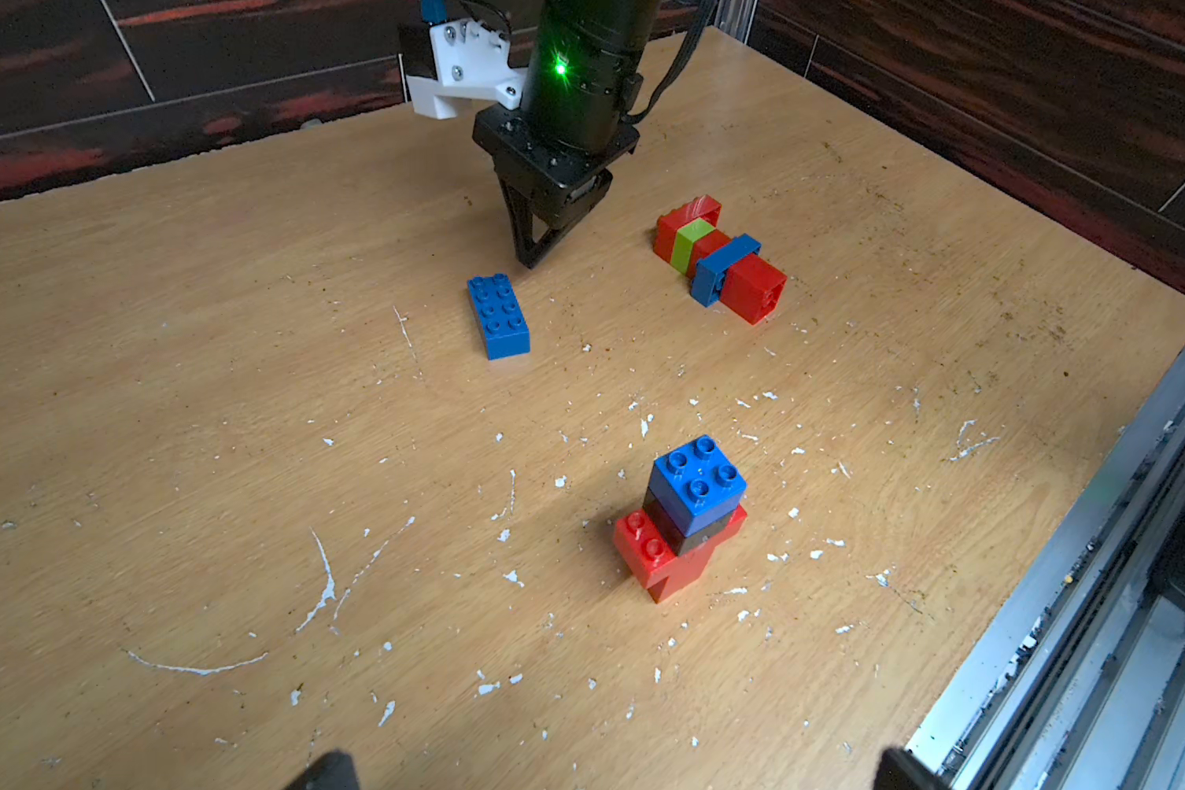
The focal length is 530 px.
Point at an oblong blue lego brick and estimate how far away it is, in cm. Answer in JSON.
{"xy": [714, 267], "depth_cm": 42.7}
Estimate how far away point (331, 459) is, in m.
0.33
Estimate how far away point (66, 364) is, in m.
0.35
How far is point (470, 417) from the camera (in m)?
0.36
